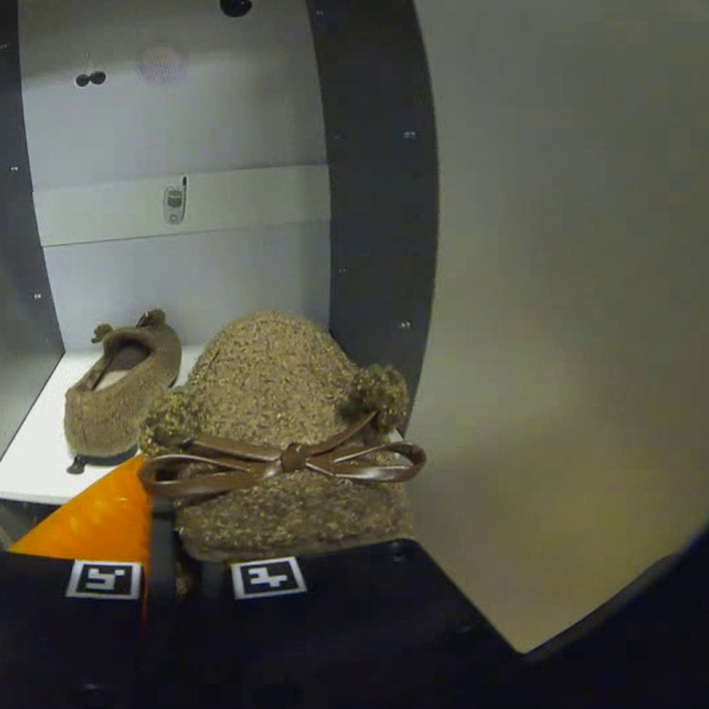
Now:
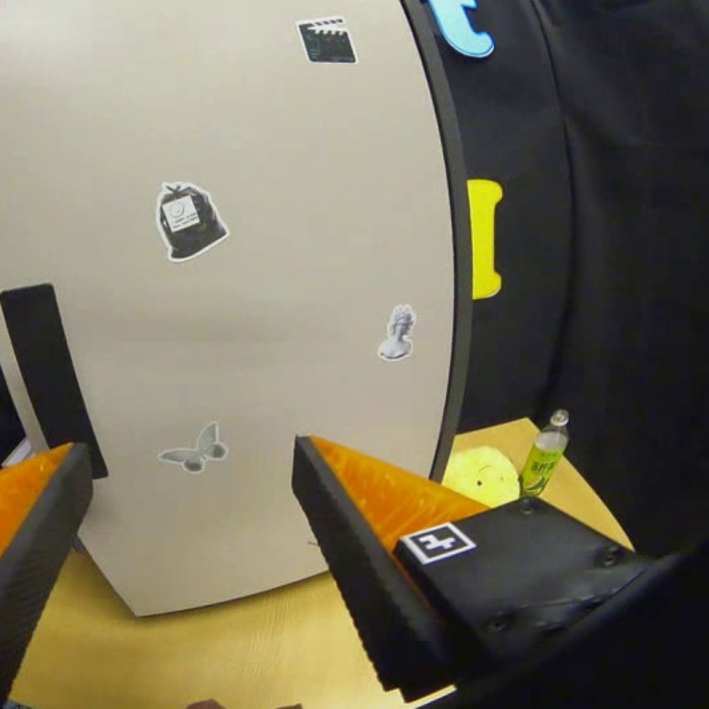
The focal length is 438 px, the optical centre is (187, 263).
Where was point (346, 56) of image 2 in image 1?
moved
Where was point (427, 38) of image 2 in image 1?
moved
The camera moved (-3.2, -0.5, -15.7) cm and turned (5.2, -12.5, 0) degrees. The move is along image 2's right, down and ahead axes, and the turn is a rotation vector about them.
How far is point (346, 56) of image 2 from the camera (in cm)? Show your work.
Match in image 1: it moved, so can't triangulate
Depth ≈ 26.0 cm
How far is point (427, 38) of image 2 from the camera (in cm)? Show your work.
Match in image 1: it moved, so can't triangulate
Depth ≈ 26.1 cm
